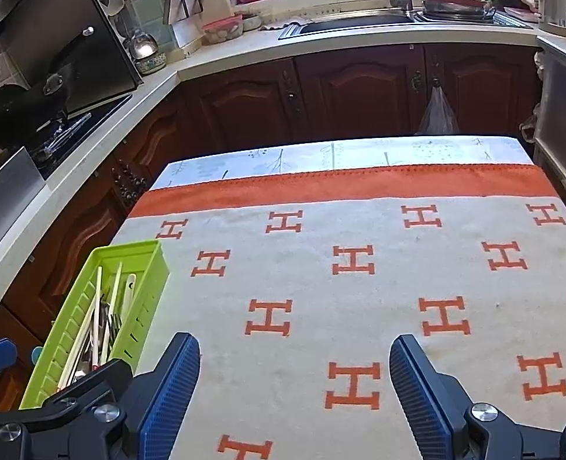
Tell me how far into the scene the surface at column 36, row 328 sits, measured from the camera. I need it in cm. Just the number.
47.8
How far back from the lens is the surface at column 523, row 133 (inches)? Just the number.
36.5
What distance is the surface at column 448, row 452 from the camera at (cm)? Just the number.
6.3
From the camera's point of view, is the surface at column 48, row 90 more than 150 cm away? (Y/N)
N
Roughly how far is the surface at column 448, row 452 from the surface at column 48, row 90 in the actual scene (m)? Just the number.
0.901
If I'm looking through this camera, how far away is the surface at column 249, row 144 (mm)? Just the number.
1120
